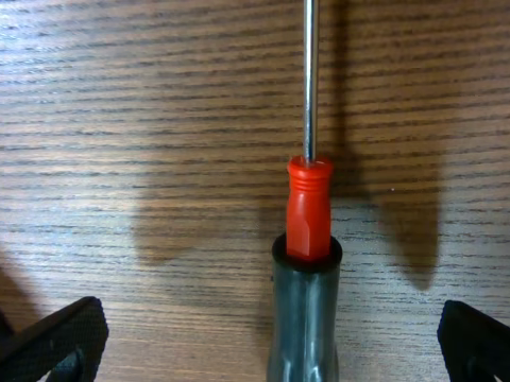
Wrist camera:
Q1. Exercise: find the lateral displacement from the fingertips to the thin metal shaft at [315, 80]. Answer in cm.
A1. Right 0.9 centimetres.

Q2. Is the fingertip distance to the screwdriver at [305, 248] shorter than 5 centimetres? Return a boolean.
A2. True

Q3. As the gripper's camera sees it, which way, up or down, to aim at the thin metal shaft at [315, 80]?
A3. Up.

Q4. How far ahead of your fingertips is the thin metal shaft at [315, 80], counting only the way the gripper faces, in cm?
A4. Around 0.7 centimetres.

